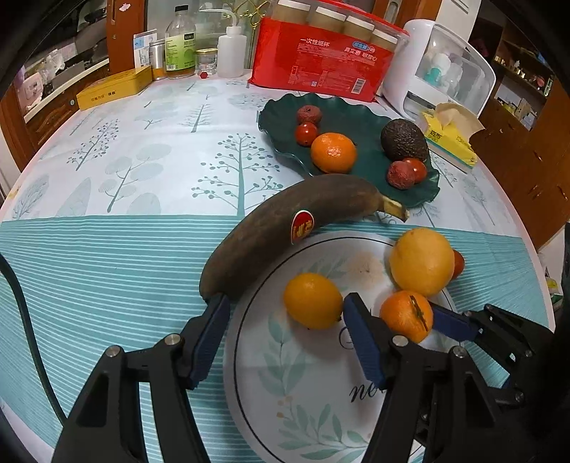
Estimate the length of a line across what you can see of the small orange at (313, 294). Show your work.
Physical span ≈ 3.3 cm
Edge pixels: (309, 329), (316, 273)
Apparent span = √((316 - 309)² + (329 - 273)²) = 56 px
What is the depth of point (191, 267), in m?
0.141
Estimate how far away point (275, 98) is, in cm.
31.7
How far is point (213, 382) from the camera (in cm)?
10.4
